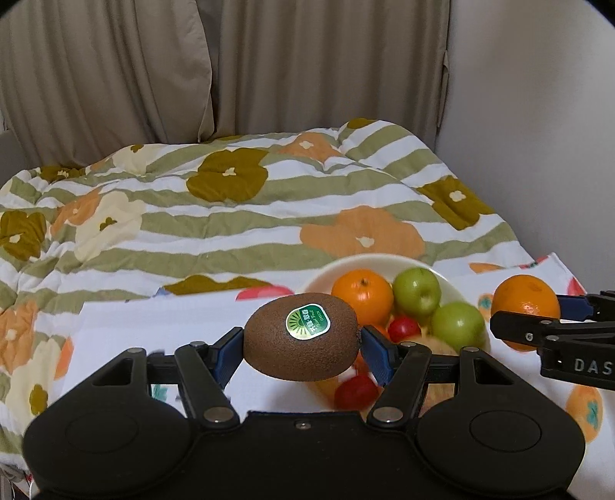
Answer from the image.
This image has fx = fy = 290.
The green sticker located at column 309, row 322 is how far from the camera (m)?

The depth is 0.136 m.

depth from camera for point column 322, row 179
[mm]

Maybe 765 mm.

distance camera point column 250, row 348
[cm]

Looks like 13.7 cm.

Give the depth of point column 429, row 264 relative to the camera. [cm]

It's roughly 61.3 cm from the lens.

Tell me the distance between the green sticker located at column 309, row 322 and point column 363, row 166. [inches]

Somewhere around 31.6 in.

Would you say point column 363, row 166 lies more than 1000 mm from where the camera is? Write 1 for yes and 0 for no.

0

